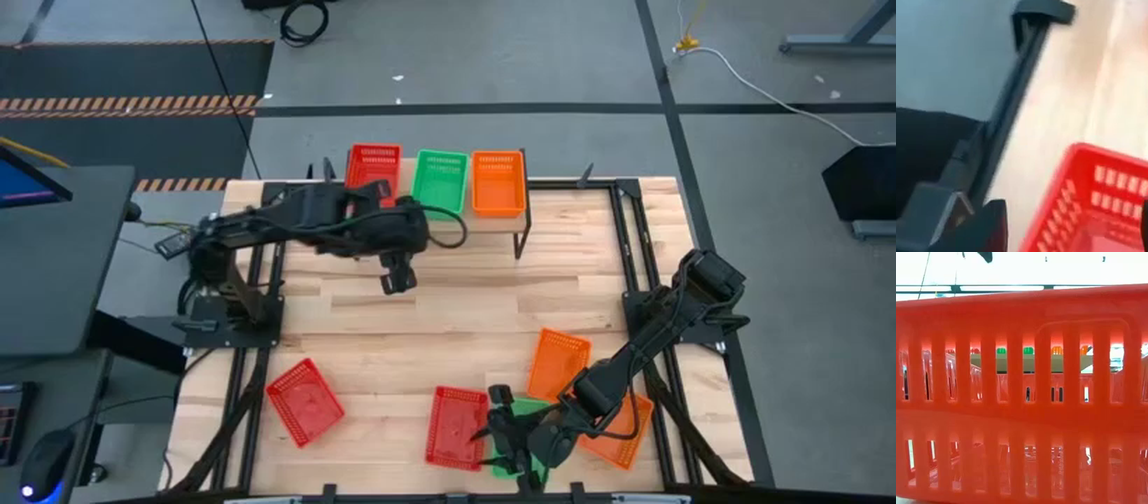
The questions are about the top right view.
The point at column 907, row 21 lies at roughly 156.6 centimeters from the camera.
The z-distance from the camera to the point at column 952, row 189 is 22.8 centimeters.
Of the point at column 931, row 238 and the point at column 1046, row 183, the one in front from the camera's view is the point at column 931, row 238.
The camera is separated from the point at column 999, row 204 by 10.2 centimeters.
The point at column 904, row 66 has a depth from the camera of 141.0 centimeters.
